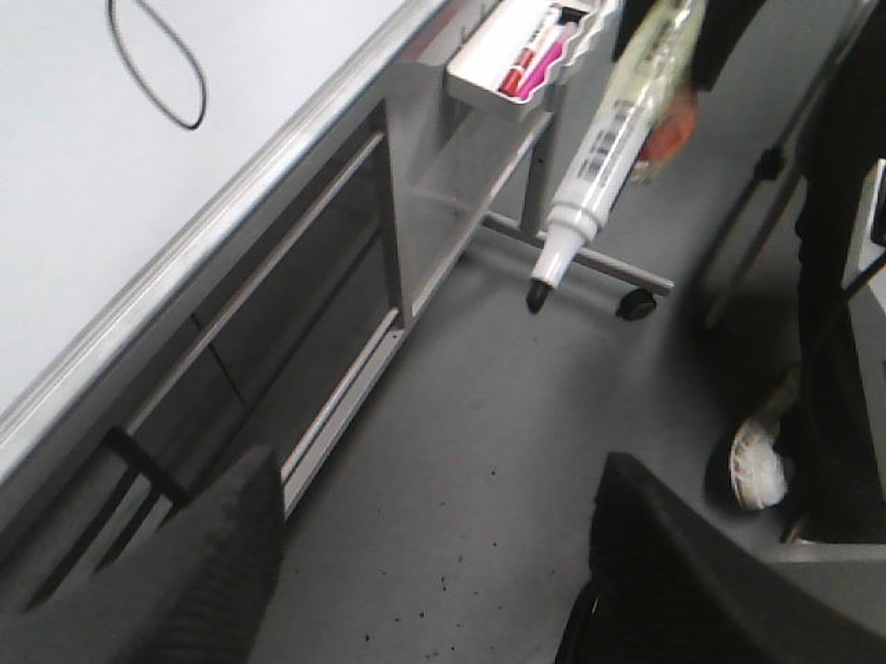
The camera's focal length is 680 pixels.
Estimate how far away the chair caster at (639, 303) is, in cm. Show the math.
Real size: about 7.0 cm
Opposite edges: (619, 316), (652, 295)
Size in pixels = sqrt((652 - 619)^2 + (316 - 295)^2) = 39 px
Distance = focal length * real size / size in pixels = 680 * 7.0 / 39 = 122.1 cm
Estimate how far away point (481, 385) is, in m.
1.210
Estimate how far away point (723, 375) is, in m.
1.216
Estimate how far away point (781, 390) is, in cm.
111.4
